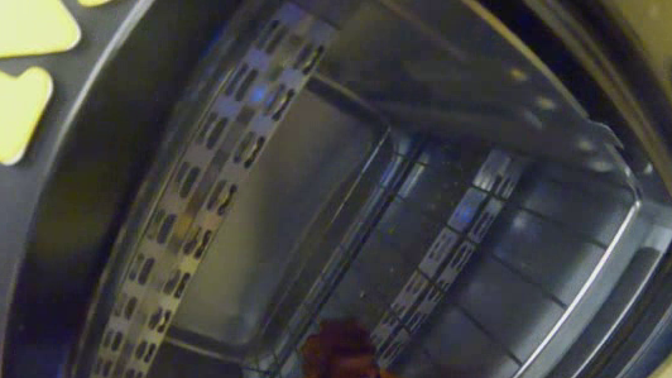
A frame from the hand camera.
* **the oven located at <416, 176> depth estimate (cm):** 24.5
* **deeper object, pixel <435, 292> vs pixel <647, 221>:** pixel <435, 292>
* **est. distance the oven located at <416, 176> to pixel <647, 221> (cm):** 14.7
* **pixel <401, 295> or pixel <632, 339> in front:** pixel <632, 339>
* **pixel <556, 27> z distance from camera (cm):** 7.5
